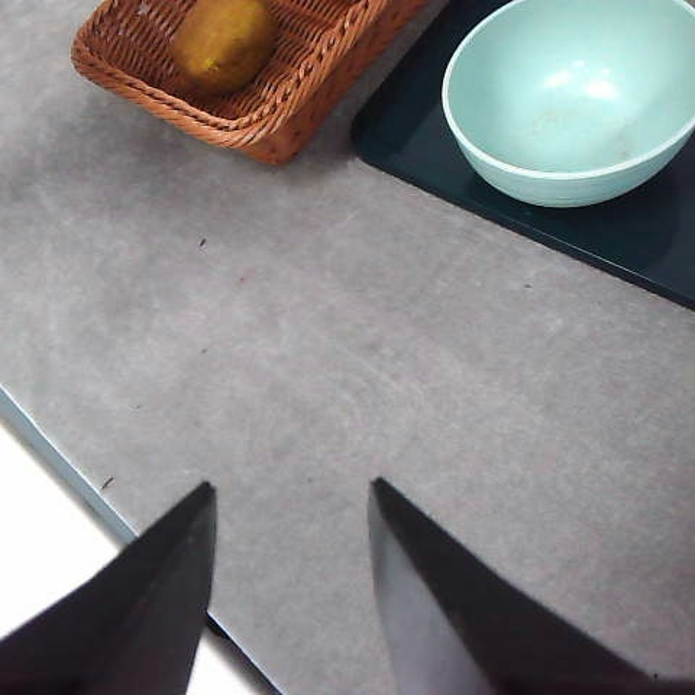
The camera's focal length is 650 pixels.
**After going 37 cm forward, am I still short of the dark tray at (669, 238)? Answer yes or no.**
No

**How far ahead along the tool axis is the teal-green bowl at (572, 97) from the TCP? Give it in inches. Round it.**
Estimated 11 in.

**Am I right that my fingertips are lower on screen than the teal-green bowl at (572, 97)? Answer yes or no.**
Yes.

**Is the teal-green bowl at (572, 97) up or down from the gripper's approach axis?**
It's up in the gripper's frame.

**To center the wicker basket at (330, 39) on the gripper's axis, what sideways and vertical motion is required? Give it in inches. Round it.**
Go 1 in right and 4 in up.

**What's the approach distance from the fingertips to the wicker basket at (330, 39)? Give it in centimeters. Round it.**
It's 30 cm.

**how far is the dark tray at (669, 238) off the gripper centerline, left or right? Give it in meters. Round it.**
0.18 m right, approximately.

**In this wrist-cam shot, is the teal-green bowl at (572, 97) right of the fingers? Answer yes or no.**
Yes

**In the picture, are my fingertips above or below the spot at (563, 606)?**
In the picture, the fingertips are above the spot at (563, 606).

